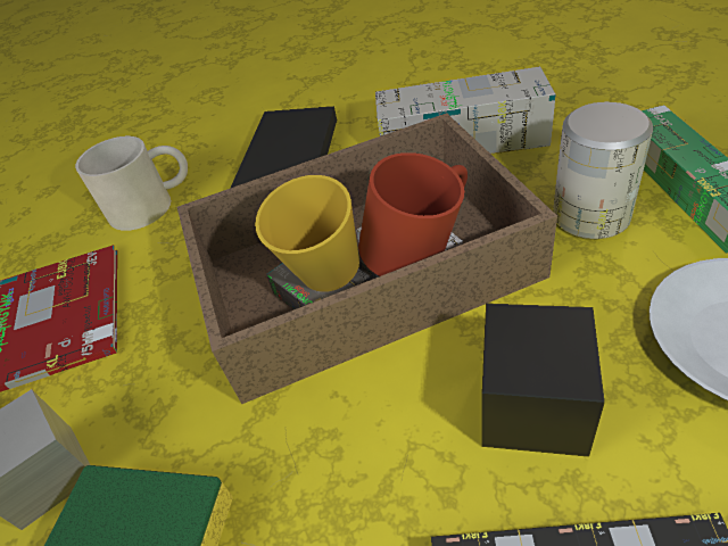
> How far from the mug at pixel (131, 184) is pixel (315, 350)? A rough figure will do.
13 in.
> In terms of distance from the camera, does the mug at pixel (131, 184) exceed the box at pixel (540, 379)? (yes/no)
Yes.
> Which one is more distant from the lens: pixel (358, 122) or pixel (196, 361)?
Pixel (358, 122).
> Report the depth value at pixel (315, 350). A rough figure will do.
19 in.
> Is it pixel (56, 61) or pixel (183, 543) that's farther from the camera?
Pixel (56, 61).
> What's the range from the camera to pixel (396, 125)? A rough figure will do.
25 in.
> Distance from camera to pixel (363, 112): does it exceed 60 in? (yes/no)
No.
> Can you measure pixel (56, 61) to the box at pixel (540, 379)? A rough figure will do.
44 in.
